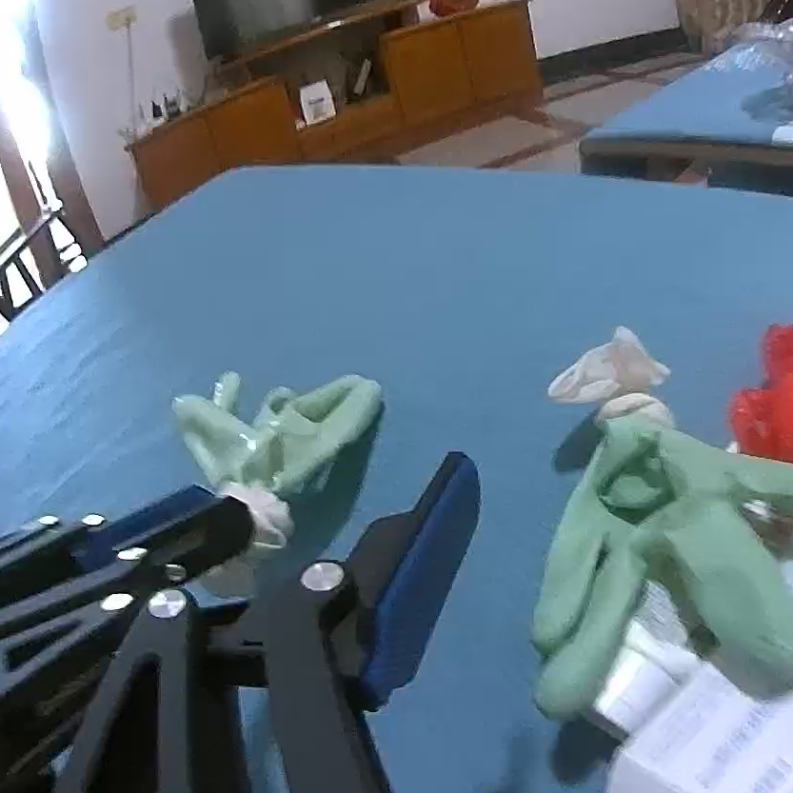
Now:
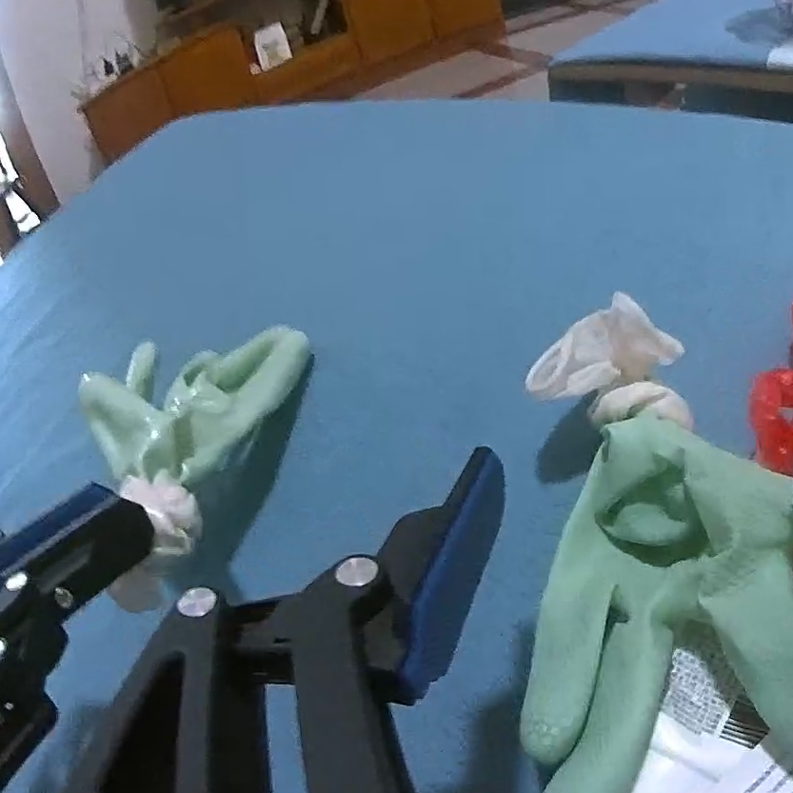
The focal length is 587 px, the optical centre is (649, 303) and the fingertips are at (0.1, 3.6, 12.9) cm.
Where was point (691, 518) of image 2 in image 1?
[665, 485]
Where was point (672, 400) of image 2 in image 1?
[658, 406]
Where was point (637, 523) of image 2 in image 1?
[624, 490]
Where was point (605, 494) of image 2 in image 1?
[603, 471]
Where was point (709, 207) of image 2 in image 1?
[705, 266]
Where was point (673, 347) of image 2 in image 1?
[662, 370]
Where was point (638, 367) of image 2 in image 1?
[634, 383]
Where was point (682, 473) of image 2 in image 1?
[657, 449]
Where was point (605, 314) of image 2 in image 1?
[610, 345]
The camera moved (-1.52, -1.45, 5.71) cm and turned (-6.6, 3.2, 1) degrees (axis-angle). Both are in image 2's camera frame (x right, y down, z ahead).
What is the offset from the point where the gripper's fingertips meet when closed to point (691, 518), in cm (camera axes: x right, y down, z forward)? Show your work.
In image 1: (665, 485)
Lens distortion: small
Corrected for the turn = (665, 485) rotated by (6.6, -3.2, -1) degrees = (635, 413)
Parallax in y = 413 − 518 = -105 px
Pixels from centre = 413 − 303 = 110 px
Depth = (focal length × move down − pixels from centre × move ahead) / parallax = (587 × (-1.45) − 110 × 5.71) / (-105) = (-851.15 − 628.1) / (-105) = -1479.25 / (-105) = 14.1 cm
Right of the camera ≈ 1.1 cm
Down from the camera ≈ 5.4 cm
Offset = (right, down, depth) − fingertips = (1.1, 5.4, 14.1) − (0.1, 3.6, 12.9) = (1.0, 1.8, 1.2) cm
Is that point where the fingertips would close? no
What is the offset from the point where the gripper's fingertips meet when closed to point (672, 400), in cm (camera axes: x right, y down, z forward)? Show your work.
In image 1: (658, 406)
Lens distortion: small
Corrected for the turn = (658, 406) rotated by (6.6, -3.2, -1) degrees = (626, 338)
Parallax in y = 338 − 400 = -62 px
Pixels from centre = 338 − 303 = 35 px
Depth = (focal length × move down − pixels from centre × move ahead) / parallax = (587 × (-1.45) − 35 × 5.71) / (-62) = (-851.15 − 199.85) / (-62) = -1051 / (-62) = 17.0 cm
Right of the camera = (x − centre x) × depth / focal length = (672 − 649) × 17.0 / 587 = 0.7 cm
Down from the camera = (y − centre y) × depth / focal length = (400 − 303) × 17.0 / 587 = 2.8 cm
Offset = (right, down, depth) − fingertips = (0.7, 2.8, 17.0) − (0.1, 3.6, 12.9) = (0.6, -0.8, 4.1) cm
Is that point where the fingertips would close? no
